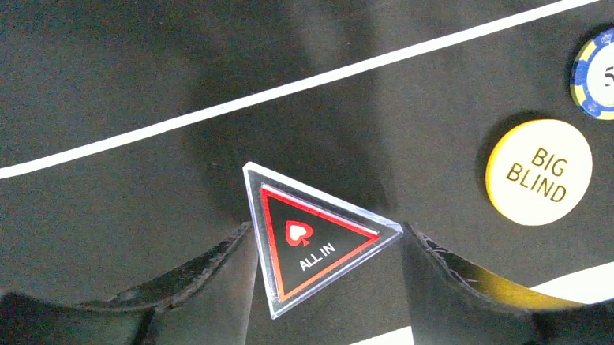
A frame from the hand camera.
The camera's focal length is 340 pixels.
Would pushing the yellow disc away from the triangle send it rightward in this image? Answer: yes
Dragging a cursor across the photo from the left edge to the right edge, which would it pass first, the yellow disc or the triangle? Answer: the triangle
